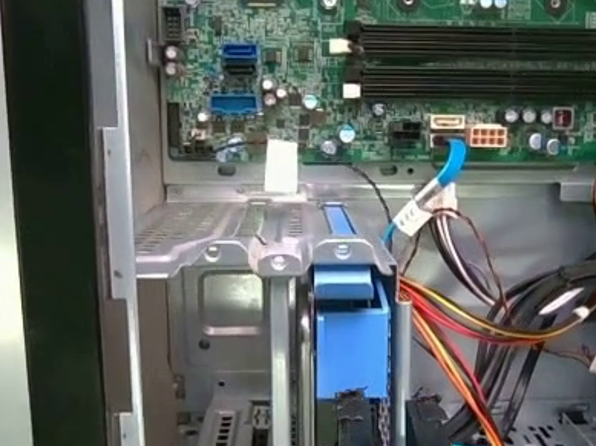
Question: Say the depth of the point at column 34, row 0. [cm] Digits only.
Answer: 14.6

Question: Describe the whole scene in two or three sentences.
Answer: The photo looks into a desktop computer's metal case, with a green circuit board across the top. Below it are a perforated metal bracket and a bright blue plastic holder. Bundles of colourful and black cables fill the right side.

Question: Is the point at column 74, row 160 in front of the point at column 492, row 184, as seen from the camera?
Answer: Yes

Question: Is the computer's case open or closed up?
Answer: Open, with its insides exposed.

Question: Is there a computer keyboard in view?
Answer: No, there isn't.

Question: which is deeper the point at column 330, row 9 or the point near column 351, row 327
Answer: point at column 330, row 9

